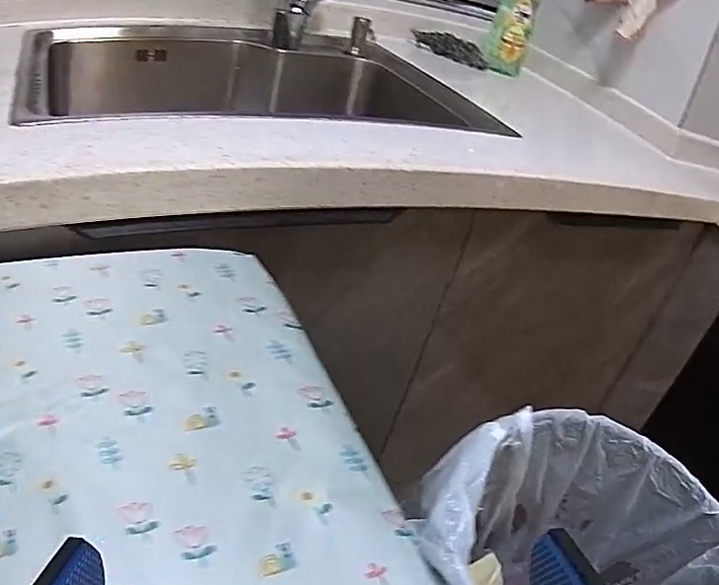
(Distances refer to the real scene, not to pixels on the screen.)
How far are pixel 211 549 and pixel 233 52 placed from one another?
2.653 feet

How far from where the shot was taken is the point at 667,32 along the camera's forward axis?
89.6 cm

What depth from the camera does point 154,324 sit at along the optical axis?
1.286ft

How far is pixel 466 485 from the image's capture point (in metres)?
0.31

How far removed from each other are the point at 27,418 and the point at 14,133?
276 mm

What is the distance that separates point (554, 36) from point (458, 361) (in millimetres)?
756

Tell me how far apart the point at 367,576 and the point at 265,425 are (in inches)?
4.31

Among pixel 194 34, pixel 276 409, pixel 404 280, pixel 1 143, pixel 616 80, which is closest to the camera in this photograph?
pixel 276 409

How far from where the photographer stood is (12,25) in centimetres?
75.7

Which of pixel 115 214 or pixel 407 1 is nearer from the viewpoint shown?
pixel 115 214

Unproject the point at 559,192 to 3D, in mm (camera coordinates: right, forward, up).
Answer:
(226, 655, 116)

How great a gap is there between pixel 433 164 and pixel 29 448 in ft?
1.40

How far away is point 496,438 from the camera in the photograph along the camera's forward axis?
34.5 cm

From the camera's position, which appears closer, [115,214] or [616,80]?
[115,214]

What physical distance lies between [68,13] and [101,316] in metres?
0.66

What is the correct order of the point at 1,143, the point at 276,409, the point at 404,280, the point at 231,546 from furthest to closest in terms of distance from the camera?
the point at 404,280, the point at 1,143, the point at 276,409, the point at 231,546

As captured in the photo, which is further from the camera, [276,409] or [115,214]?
[115,214]

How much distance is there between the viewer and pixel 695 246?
0.91m

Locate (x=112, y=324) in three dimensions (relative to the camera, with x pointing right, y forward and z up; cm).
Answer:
(-16.5, 38.4, -1.9)

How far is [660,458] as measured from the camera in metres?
0.40

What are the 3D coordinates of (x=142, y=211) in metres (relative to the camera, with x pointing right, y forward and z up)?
(-0.166, 0.448, 0.066)

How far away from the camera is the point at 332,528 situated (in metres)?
0.29

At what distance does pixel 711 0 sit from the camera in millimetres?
804
